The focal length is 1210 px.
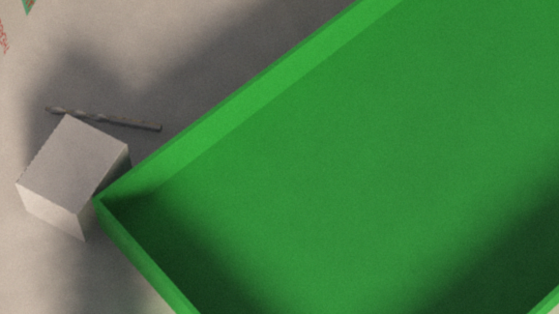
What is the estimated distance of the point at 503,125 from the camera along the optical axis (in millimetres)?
669

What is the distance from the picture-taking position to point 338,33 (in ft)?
2.21

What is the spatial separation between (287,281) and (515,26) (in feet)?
0.67

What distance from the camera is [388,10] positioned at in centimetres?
70.1

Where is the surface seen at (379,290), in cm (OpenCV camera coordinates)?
(5.2, 6.9, 62.5)

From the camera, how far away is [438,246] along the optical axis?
636 mm

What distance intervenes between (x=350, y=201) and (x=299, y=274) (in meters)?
0.05

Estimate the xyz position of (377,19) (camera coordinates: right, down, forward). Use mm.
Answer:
(57, -79, 699)

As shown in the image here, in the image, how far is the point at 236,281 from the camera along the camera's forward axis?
0.63 m

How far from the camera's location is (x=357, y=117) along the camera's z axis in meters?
0.67

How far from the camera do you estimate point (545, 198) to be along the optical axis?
64.9cm

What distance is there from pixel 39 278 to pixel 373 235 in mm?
176

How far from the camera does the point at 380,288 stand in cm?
62.6
